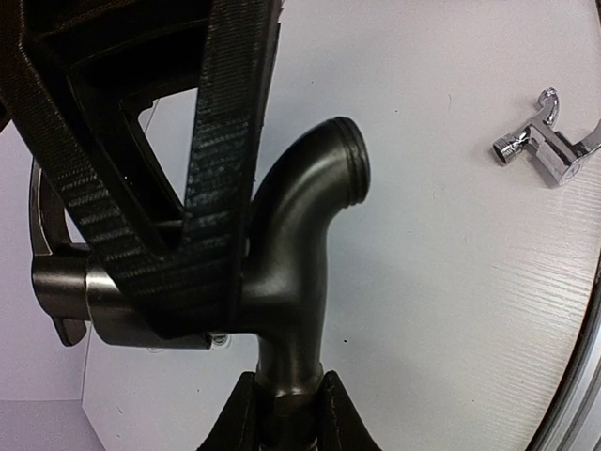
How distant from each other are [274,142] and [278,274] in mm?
314

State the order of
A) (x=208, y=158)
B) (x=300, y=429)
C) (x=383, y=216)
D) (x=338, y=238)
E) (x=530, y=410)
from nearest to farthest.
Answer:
(x=208, y=158)
(x=300, y=429)
(x=530, y=410)
(x=383, y=216)
(x=338, y=238)

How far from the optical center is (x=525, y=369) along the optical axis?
0.170m

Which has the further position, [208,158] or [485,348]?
[485,348]

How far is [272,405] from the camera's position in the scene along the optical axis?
0.073 meters

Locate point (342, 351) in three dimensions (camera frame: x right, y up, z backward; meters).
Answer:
(0.043, -0.114, -0.259)

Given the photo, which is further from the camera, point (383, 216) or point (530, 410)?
point (383, 216)

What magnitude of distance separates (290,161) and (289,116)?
31.0cm

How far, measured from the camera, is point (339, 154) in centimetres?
6.2

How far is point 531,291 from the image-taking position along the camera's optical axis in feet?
0.598

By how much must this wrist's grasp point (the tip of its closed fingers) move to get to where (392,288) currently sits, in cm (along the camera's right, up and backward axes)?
(8.2, -0.4, -15.3)

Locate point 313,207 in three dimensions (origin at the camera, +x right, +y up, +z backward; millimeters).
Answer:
(4, 3, -63)

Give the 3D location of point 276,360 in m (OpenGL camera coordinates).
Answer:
(-0.004, -0.033, -0.071)

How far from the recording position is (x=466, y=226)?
0.222m

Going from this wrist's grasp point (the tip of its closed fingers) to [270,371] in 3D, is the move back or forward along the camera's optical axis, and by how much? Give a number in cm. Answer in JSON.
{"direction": "back", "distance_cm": 2.1}

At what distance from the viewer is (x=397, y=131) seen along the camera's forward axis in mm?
274

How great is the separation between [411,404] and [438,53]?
31.7 cm

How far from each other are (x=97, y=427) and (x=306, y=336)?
2.471 feet

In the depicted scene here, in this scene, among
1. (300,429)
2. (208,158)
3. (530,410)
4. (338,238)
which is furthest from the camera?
(338,238)

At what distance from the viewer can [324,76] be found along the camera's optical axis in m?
0.339

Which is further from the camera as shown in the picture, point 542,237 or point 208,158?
point 542,237

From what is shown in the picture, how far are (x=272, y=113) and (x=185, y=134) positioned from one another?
7.29 inches

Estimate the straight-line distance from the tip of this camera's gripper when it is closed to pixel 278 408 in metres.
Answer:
0.021

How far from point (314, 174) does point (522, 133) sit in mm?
222

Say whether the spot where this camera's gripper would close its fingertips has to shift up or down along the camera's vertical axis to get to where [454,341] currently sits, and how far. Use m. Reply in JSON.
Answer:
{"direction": "down", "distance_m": 0.039}

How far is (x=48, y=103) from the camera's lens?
0.136 ft

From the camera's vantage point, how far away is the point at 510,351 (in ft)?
0.594
